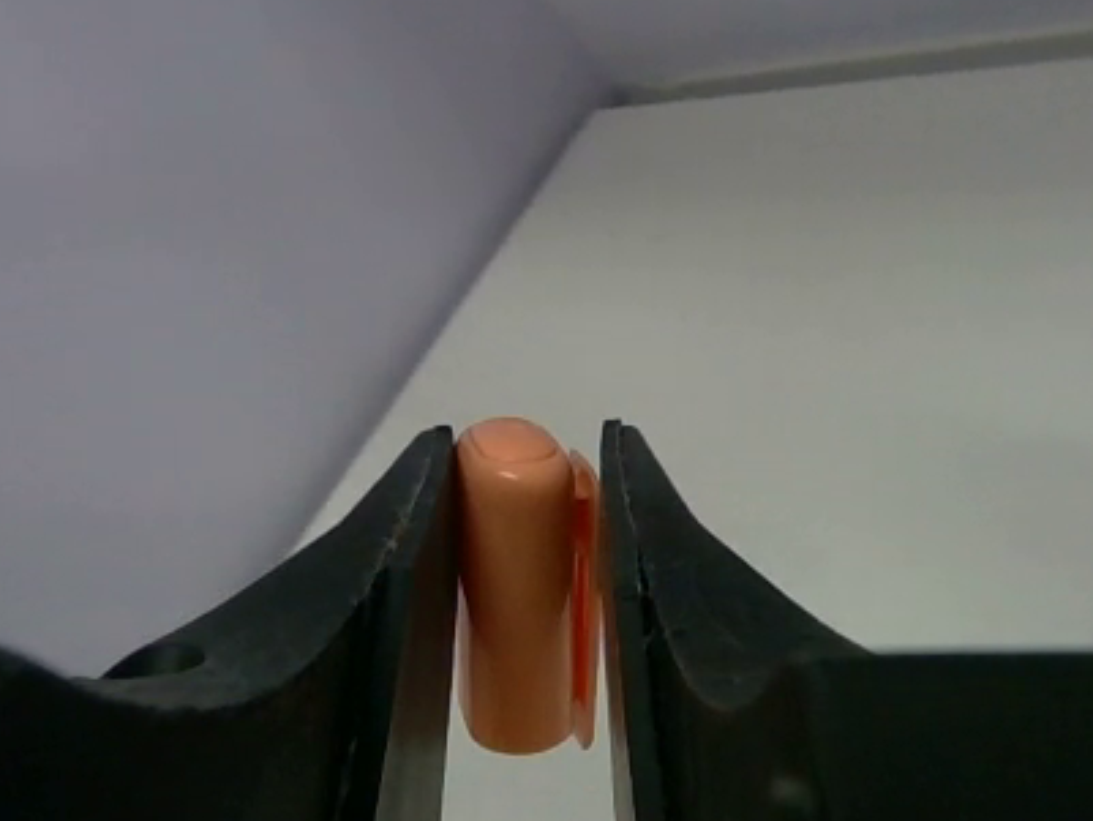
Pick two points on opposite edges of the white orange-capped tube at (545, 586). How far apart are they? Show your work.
True size ≈ 1.1 cm
Edges: (462, 586), (592, 586)
Size in pixels = 592 − 462 = 130 px
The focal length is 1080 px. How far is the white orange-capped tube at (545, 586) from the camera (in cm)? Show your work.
Depth = focal length × true size ÷ size in pixels = 1080 × 1.1 ÷ 130 = 9.1 cm
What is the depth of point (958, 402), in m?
0.491
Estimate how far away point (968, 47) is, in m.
0.660
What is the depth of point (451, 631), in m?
0.081
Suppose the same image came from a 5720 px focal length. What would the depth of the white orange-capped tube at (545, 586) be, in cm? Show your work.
Depth = focal length × true size ÷ size in pixels = 5720 × 1.1 ÷ 130 = 48.4 cm
